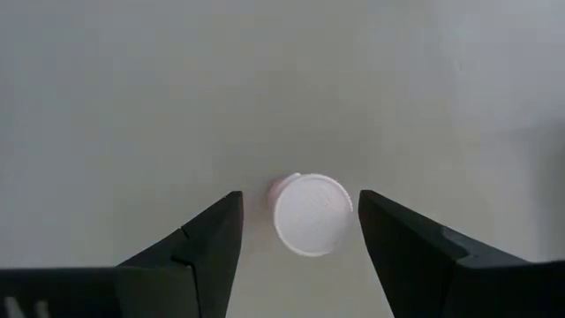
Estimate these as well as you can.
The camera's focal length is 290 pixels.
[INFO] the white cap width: 27mm
